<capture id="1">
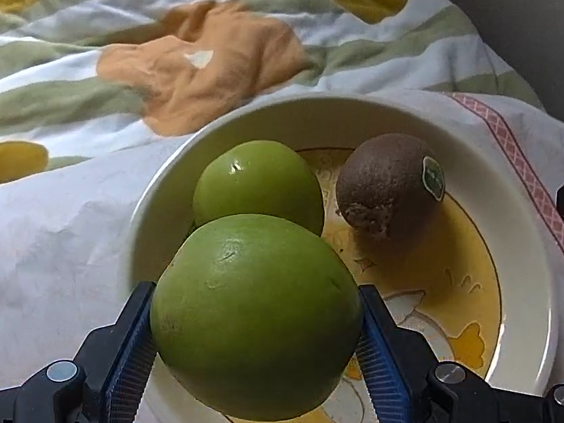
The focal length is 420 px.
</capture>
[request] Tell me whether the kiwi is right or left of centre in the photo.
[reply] right
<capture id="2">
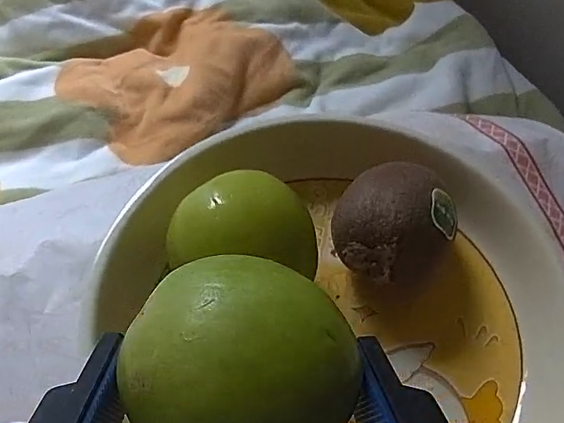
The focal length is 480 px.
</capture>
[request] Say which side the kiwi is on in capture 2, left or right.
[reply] right
